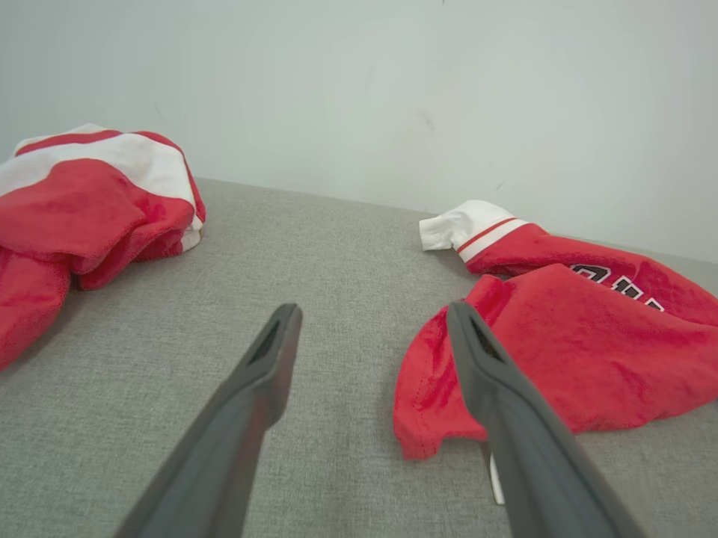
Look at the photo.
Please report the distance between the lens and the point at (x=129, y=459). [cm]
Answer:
15.3cm.
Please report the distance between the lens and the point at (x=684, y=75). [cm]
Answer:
57.5cm.
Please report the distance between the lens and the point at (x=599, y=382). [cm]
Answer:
21.2cm.
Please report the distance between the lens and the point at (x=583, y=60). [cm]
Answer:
55.0cm.
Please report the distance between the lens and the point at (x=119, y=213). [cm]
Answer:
21.2cm.
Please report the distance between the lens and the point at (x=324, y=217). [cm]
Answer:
33.7cm.
